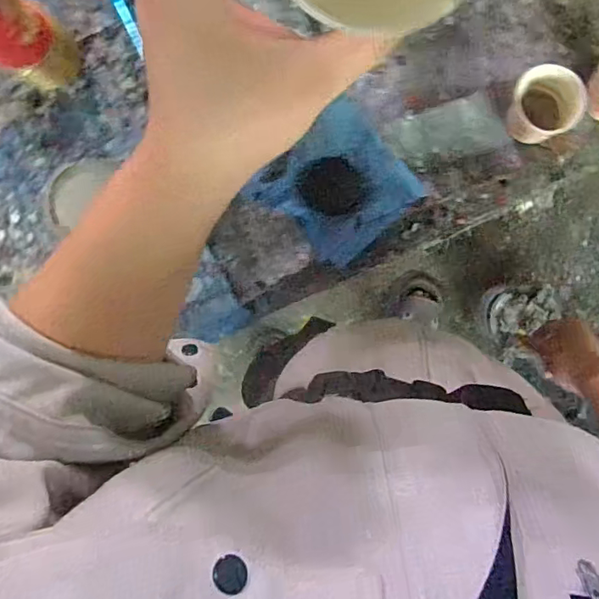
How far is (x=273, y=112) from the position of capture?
0.222m

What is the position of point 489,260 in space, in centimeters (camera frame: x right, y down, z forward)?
(56.3, -11.9, 144.5)

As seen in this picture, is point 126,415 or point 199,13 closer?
point 199,13

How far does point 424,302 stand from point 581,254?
519 millimetres

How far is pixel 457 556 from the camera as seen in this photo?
0.720 ft

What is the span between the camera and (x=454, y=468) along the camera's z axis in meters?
0.259

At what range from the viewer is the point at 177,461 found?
0.302 meters

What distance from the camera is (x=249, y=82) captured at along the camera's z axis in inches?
8.29

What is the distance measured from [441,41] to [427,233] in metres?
0.222

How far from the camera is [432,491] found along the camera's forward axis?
0.251 m

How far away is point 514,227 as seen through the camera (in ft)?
4.659

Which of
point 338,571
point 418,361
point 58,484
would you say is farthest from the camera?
point 418,361

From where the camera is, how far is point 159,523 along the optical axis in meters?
0.235

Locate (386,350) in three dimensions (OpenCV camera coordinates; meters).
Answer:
(0.080, 0.043, 0.460)

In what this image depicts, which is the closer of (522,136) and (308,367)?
(308,367)

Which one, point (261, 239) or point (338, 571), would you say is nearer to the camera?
point (338, 571)

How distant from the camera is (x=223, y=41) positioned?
19.6cm

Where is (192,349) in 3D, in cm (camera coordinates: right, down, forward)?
(-7.9, 3.6, 42.7)

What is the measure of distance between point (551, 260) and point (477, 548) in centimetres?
141.3

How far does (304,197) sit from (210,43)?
14.02 inches

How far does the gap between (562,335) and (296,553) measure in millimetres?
527

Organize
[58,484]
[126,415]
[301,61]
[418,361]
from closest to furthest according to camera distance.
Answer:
[301,61] < [58,484] < [126,415] < [418,361]

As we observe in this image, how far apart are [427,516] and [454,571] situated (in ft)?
0.094
